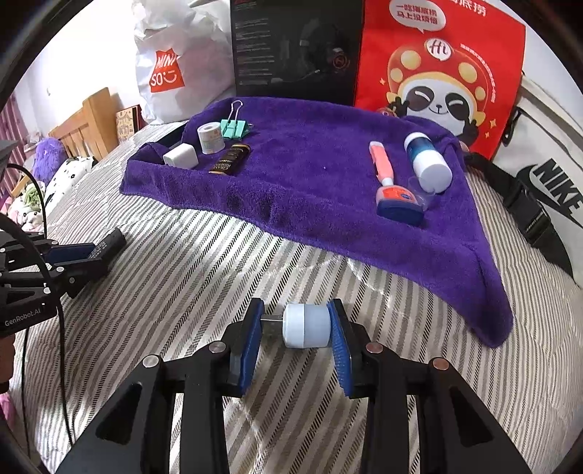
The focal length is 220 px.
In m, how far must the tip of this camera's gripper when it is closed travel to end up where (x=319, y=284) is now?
0.02

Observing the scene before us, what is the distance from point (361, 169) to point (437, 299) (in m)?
0.14

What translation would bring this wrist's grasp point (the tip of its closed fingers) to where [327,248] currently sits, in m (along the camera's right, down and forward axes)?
(0.020, -0.036, 0.020)

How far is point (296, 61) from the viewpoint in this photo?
0.25 m

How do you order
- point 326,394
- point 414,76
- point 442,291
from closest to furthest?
point 326,394 → point 442,291 → point 414,76

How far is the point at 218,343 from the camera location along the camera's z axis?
76mm

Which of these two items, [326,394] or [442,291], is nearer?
[326,394]

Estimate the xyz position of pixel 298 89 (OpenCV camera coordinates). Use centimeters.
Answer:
(0.4, -24.8, 28.8)

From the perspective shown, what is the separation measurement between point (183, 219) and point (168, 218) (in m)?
0.02

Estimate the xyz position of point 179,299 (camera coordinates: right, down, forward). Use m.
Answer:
(-0.076, 0.034, 0.130)

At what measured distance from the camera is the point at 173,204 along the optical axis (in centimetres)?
18.0

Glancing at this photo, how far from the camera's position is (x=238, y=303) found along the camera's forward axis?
0.426ft

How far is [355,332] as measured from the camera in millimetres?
87

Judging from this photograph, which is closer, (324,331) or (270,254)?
(324,331)

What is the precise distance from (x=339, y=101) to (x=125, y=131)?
0.77 metres

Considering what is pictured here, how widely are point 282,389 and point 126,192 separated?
25.9 centimetres

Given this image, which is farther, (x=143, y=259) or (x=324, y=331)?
(x=143, y=259)

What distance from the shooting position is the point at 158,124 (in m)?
0.35

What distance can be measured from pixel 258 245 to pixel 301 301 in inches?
2.02

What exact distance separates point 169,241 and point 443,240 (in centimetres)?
19.5

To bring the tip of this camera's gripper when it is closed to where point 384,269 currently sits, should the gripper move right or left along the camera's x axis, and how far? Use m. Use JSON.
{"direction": "right", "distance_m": 0.057}

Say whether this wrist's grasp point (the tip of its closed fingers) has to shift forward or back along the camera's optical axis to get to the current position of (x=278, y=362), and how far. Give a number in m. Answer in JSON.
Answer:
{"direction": "back", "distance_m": 0.021}

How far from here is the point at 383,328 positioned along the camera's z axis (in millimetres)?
118

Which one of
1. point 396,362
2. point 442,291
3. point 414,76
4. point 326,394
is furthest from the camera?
point 414,76

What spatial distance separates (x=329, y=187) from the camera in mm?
189

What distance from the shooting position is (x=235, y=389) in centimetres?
6.1

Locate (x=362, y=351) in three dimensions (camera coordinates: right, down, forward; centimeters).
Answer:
(2.5, 3.8, 7.4)
